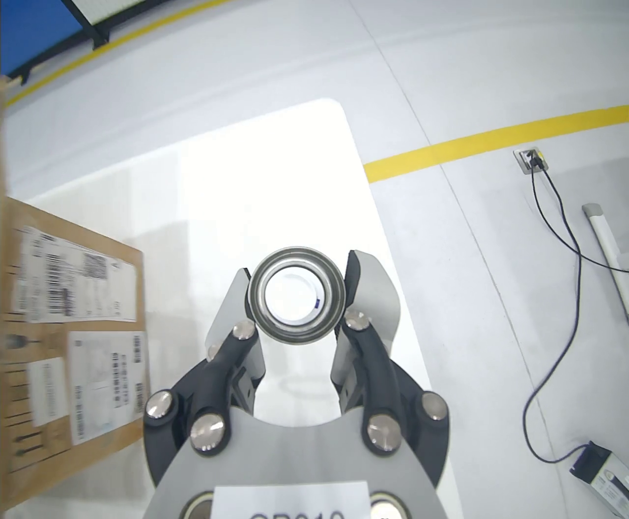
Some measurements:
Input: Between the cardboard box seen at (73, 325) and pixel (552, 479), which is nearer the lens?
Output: cardboard box seen at (73, 325)
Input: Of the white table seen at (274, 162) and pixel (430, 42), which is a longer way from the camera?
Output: pixel (430, 42)
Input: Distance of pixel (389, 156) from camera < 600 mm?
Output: no
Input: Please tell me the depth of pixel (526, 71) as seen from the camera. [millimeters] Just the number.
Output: 1017
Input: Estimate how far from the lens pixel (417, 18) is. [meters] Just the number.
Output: 1.166
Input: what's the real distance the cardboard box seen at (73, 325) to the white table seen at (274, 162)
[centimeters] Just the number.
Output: 28.6
